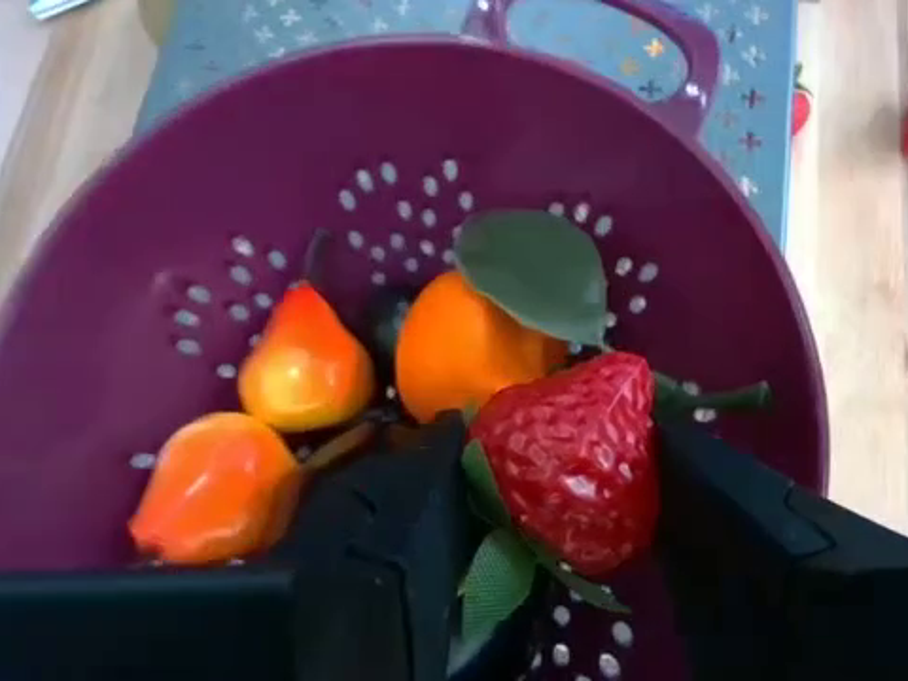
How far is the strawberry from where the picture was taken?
3.5 inches
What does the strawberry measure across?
1.0 inches
